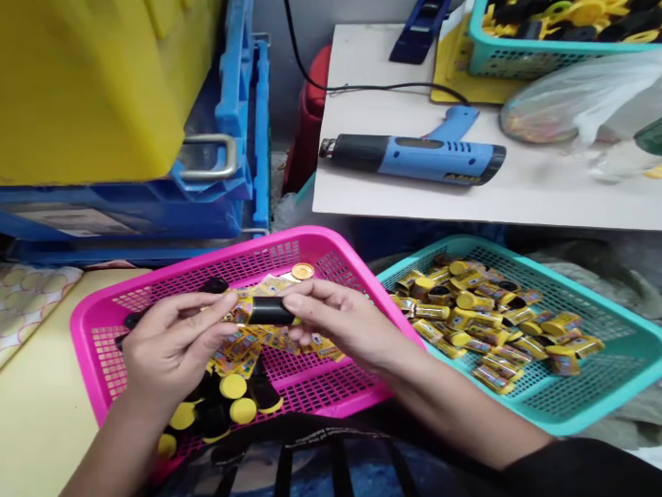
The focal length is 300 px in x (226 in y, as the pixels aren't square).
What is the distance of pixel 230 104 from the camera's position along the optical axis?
248 millimetres

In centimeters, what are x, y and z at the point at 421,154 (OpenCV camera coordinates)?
(11.8, -17.0, 46.6)

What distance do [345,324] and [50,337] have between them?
43.4 centimetres

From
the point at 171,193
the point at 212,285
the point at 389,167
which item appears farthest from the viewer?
the point at 389,167

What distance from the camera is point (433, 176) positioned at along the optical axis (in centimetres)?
48.3

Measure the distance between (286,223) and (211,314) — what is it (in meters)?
0.535

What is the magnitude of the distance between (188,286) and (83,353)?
15.6cm

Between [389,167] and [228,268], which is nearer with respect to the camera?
[228,268]

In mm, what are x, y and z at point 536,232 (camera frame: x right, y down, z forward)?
(440, -41, 791)

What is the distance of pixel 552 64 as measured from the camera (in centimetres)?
55.5

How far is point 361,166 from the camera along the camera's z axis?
491 millimetres

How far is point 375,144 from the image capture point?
1.521 ft

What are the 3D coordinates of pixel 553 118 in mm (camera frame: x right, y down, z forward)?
(304, -241, 526)

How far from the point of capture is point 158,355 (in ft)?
0.577

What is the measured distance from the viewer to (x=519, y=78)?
59.8 cm

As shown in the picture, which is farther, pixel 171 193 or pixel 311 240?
pixel 311 240

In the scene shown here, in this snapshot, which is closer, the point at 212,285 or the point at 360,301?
the point at 360,301

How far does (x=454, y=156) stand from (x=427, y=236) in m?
0.248

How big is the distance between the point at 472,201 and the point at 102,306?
55.7 centimetres

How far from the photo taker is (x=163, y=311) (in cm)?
19.8

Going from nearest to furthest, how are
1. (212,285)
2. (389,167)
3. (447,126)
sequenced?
(212,285) < (389,167) < (447,126)

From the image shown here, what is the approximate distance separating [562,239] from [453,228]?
0.839ft

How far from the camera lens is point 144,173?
0.595 ft
